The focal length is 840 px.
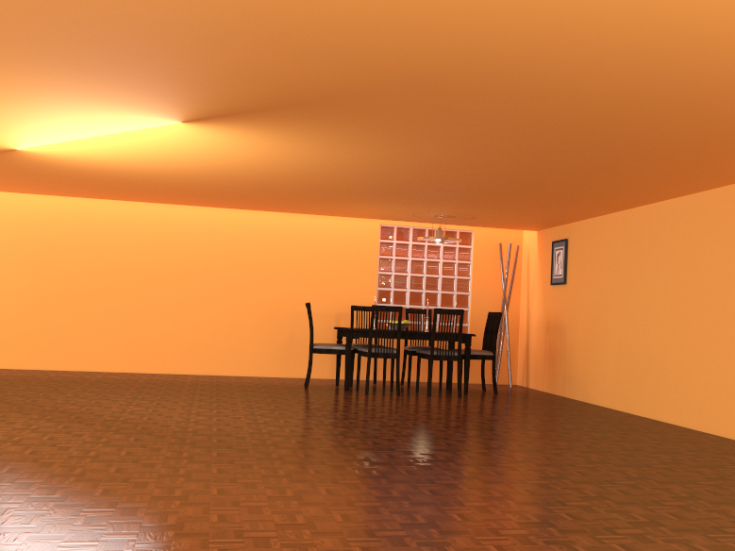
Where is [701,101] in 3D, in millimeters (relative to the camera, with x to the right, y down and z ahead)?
(1472, -767, 3633)

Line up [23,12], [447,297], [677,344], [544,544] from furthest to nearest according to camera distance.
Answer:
[447,297] → [677,344] → [23,12] → [544,544]

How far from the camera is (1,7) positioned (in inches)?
117

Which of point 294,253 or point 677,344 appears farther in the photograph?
point 294,253

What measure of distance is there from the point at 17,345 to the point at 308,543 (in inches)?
269

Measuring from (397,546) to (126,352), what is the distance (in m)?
6.65

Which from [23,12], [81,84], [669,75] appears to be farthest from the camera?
[81,84]

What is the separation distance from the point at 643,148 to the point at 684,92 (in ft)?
3.77

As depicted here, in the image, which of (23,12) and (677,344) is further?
(677,344)

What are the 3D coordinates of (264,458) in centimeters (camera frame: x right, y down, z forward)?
(-49, 87, 401)

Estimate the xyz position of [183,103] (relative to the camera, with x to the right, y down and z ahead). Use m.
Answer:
(-0.92, -0.86, 4.22)

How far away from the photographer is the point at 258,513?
2.91 meters

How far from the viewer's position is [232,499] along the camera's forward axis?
10.2ft

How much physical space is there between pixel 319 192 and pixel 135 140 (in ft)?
6.93

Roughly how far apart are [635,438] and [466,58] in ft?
10.2

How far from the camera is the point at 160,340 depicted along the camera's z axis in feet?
28.7

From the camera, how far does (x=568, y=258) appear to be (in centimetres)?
823

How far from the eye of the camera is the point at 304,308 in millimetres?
9030

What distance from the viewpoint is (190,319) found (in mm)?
8820

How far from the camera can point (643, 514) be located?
3121mm

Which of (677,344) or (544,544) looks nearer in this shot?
(544,544)

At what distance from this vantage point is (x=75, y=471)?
352 cm

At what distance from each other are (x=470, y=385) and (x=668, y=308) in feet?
10.2
